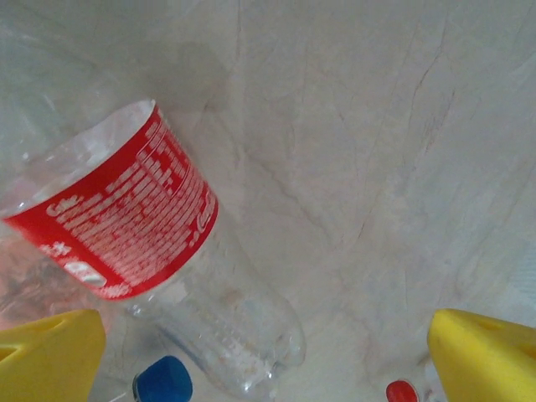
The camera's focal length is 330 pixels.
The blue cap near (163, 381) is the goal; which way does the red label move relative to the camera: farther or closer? Farther.
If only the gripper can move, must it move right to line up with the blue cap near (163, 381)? No.
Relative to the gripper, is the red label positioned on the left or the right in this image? Left.
